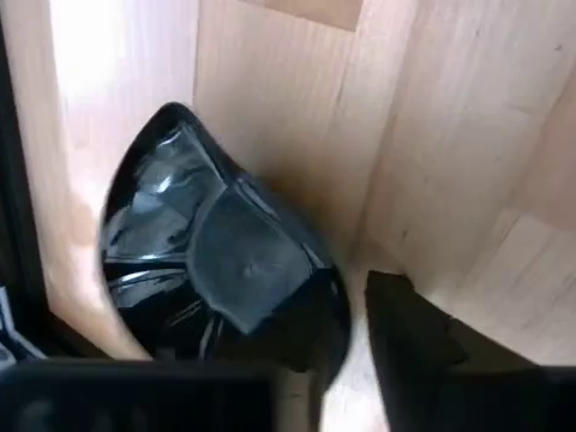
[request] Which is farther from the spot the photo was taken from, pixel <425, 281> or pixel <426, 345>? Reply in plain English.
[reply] Pixel <425, 281> is further away.
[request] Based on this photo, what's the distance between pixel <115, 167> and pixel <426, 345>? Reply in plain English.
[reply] Roughly 123 millimeters.
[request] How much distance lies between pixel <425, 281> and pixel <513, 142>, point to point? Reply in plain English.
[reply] Roughly 39 millimeters.
